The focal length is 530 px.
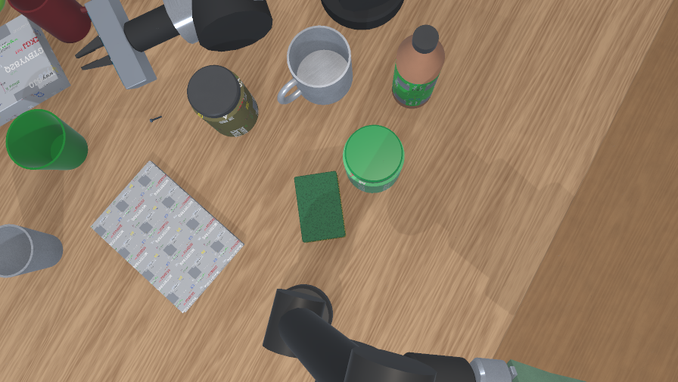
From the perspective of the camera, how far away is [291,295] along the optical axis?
2.112 ft

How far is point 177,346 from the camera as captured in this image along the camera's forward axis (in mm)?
775

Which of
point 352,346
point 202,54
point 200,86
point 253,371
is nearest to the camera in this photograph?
point 352,346

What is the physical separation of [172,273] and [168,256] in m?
0.025

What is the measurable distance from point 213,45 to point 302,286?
35.5 centimetres

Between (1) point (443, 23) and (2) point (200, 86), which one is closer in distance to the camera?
(2) point (200, 86)

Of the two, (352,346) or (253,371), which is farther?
(253,371)

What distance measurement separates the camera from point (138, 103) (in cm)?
82.2

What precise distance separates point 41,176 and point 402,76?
0.573 metres

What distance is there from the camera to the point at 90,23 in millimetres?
840

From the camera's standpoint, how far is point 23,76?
2.623ft

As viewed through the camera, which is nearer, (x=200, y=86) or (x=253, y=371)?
(x=200, y=86)

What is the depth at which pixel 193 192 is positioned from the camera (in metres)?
0.801

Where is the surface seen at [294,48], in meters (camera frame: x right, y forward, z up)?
(-0.063, 0.751, 0.203)

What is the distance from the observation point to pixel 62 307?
79.1 cm

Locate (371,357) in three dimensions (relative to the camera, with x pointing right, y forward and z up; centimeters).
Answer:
(2.4, 38.6, -12.2)

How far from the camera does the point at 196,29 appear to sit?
68.5 cm

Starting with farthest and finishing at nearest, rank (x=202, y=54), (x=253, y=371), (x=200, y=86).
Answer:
(x=202, y=54) → (x=253, y=371) → (x=200, y=86)

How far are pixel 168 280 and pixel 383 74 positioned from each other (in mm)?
445

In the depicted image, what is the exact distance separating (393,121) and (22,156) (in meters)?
0.541

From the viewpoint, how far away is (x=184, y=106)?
817mm

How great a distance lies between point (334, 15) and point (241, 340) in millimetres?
503

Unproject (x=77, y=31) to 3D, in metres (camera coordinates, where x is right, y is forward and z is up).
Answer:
(-0.407, 0.819, 0.248)
